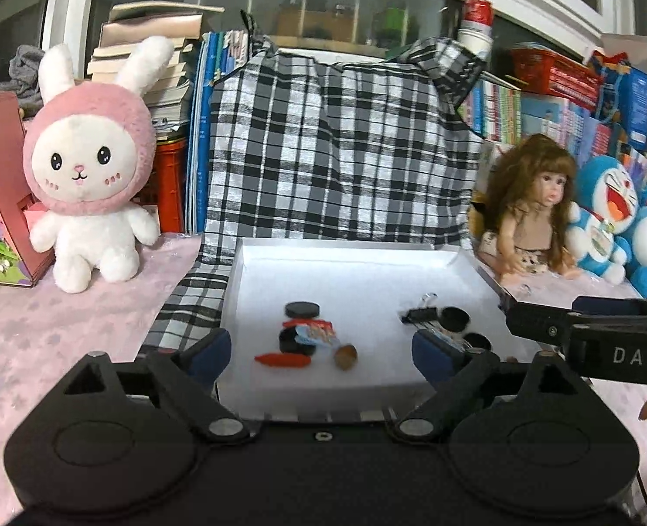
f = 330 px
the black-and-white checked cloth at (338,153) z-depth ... 42.3 centimeters
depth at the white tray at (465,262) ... 42.4 centimeters
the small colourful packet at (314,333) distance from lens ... 27.5 centimeters
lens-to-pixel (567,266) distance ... 45.5 centimeters
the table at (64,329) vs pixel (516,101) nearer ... the table at (64,329)
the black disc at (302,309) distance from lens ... 32.0 centimeters
